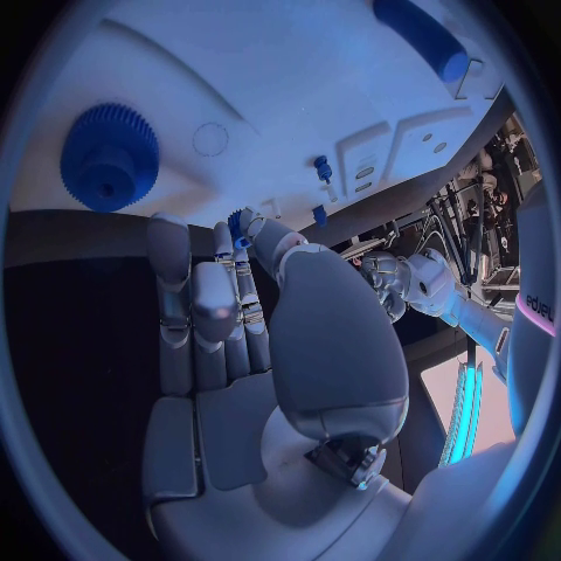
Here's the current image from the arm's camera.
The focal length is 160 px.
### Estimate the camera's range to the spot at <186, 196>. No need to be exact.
117 mm

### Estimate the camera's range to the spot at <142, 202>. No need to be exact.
95 mm

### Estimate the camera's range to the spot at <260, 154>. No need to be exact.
107 mm

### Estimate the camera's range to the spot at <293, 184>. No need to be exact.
160 mm

